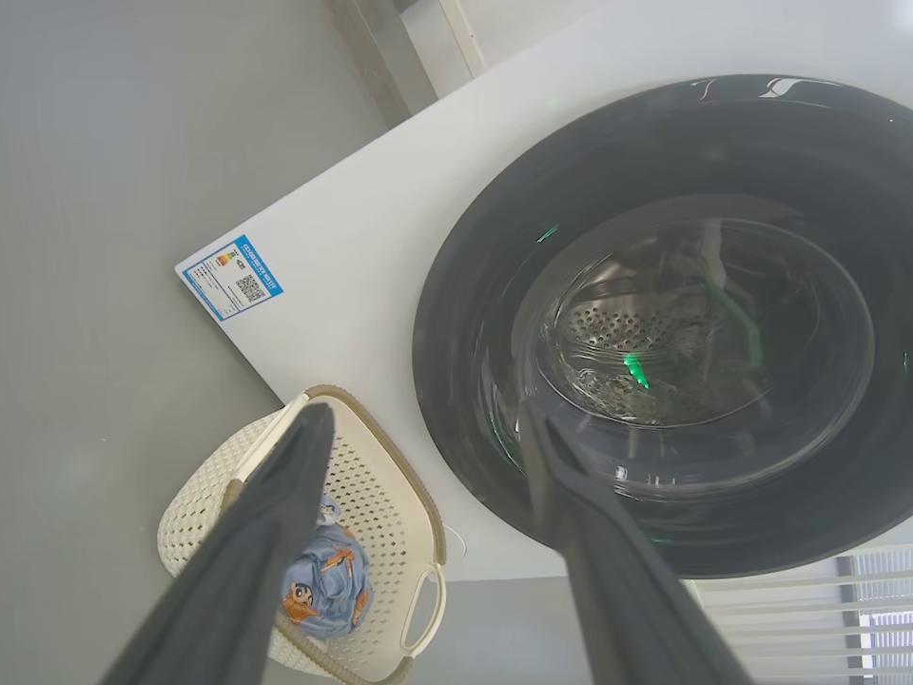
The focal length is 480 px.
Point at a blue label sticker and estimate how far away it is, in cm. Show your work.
Pixel: (233, 282)
Edge pixels: (215, 252), (249, 307)
Apparent size = √((249 − 215)² + (307 − 252)²) = 65 px
Actual size ≈ 6.2 cm
Distance = focal length × actual size ÷ apparent size = 480 × 6.2 ÷ 65 = 45.8 cm
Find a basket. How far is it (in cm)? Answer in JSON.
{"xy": [373, 483], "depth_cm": 56.8}
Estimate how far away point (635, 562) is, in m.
0.07
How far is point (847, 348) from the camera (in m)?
0.39
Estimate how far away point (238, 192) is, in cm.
62.2
